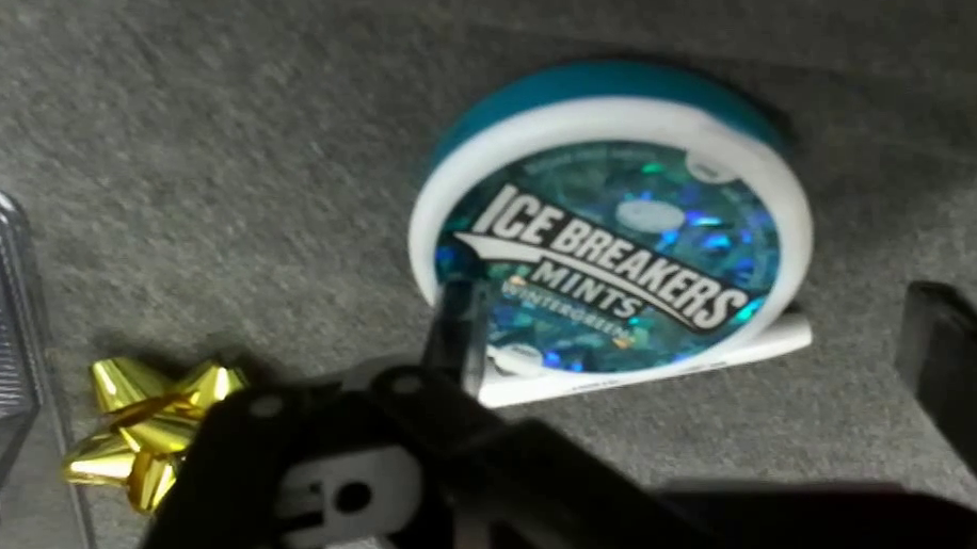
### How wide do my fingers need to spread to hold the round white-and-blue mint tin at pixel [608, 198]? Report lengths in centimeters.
7.6 centimeters

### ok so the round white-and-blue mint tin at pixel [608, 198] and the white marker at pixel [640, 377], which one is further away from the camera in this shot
The white marker

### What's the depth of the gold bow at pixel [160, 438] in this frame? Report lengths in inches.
7.6 inches

